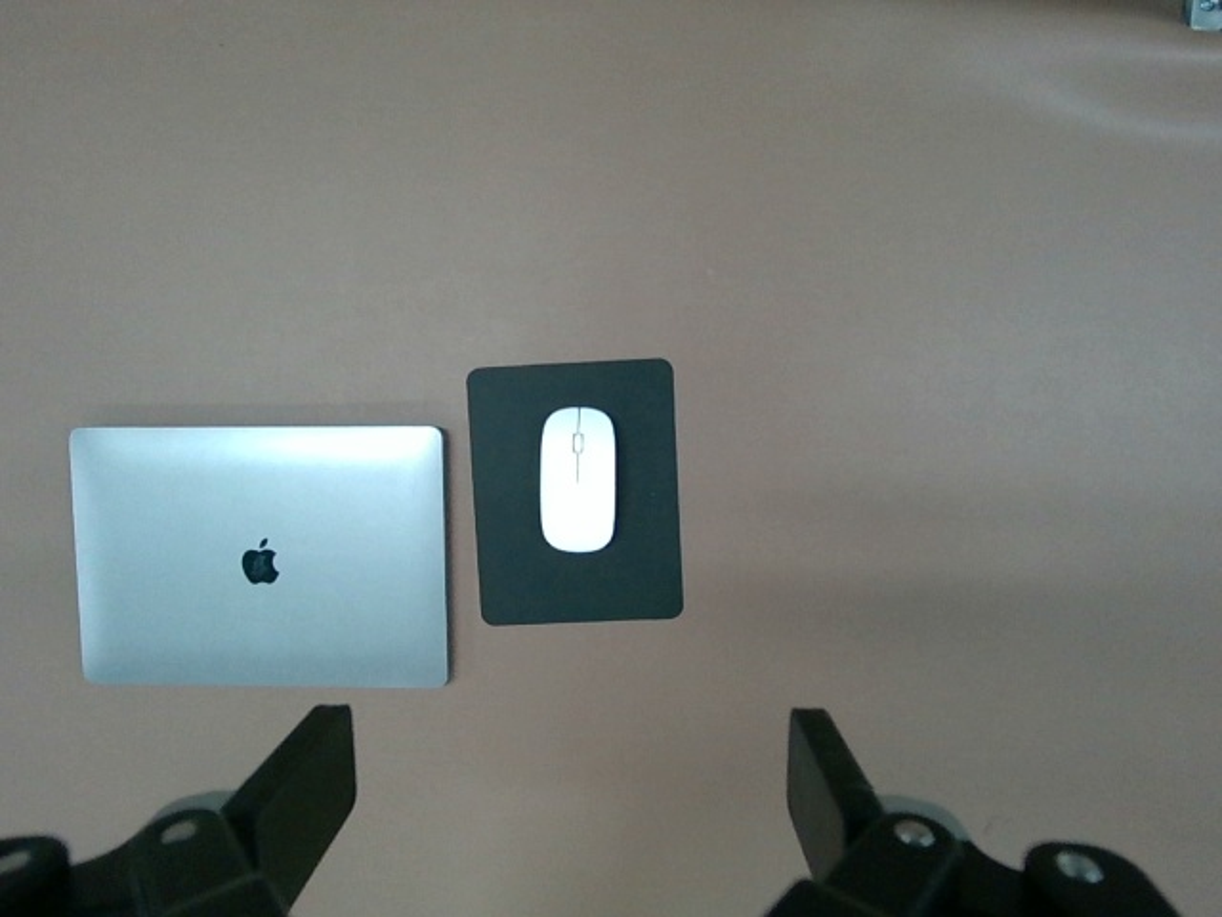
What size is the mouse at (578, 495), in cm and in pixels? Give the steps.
Real size: about 11.3 cm
Opposite edges: (578, 407), (578, 553)
Apparent size = 553 - 407 = 146 px
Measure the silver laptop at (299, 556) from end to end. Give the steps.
Real size: about 30.3 cm
Opposite edges: (77, 558), (444, 556)
Apparent size = sqrt((444 - 77)^2 + (558 - 556)^2) = 367 px
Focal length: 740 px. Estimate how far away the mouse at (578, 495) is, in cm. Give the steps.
Distance from the camera = focal length * real size / apparent size = 740 * 11.3 / 146 = 57.3 cm
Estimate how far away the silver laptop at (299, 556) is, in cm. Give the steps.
Distance from the camera = focal length * real size / apparent size = 740 * 30.3 / 367 = 61.1 cm
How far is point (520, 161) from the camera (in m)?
0.577
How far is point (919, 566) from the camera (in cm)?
59.4
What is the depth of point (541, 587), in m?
0.600
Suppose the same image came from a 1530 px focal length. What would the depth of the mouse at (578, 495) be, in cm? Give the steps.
Distance from the camera = focal length * real size / apparent size = 1530 * 11.3 / 146 = 118.4 cm
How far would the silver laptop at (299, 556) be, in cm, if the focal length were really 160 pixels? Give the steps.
Distance from the camera = focal length * real size / apparent size = 160 * 30.3 / 367 = 13.2 cm
